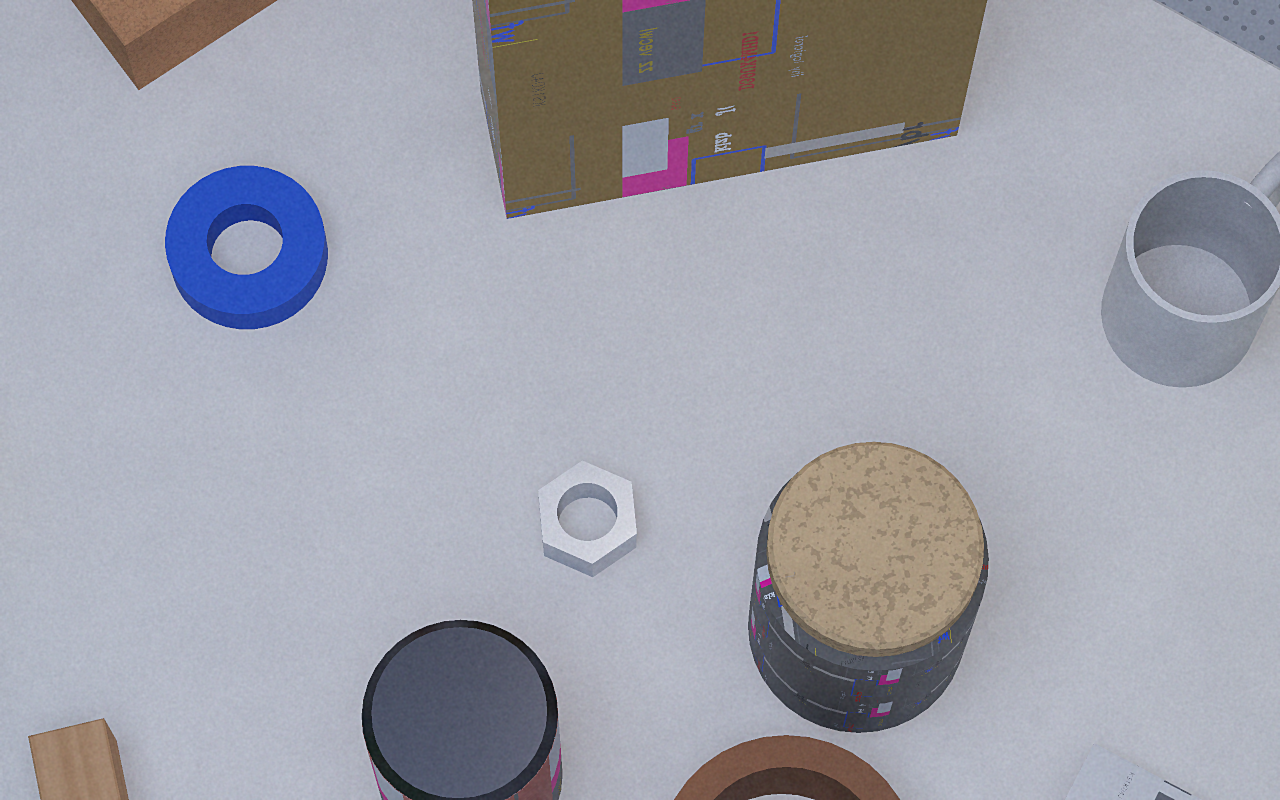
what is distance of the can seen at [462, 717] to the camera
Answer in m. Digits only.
1.3
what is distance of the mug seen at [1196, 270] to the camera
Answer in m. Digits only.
1.5
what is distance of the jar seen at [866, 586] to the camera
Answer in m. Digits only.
1.3
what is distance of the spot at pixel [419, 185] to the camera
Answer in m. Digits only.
1.5
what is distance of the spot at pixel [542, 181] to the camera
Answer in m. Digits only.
1.5
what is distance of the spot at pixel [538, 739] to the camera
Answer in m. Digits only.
1.3
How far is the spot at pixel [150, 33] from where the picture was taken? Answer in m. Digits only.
1.5
